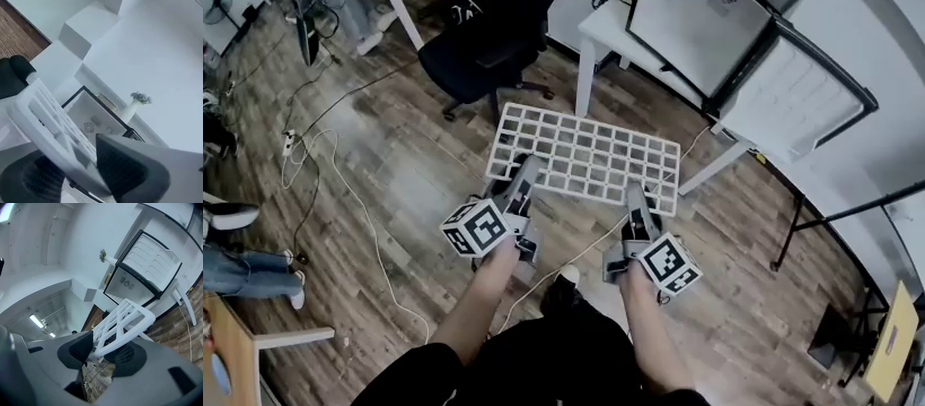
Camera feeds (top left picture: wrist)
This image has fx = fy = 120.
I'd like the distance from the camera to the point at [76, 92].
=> ~0.761 m
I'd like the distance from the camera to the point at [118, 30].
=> ~1.267 m
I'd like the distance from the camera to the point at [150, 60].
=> ~1.306 m
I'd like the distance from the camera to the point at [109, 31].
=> ~1.078 m
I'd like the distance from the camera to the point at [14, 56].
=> ~0.910 m
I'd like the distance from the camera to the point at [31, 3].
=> ~1.131 m
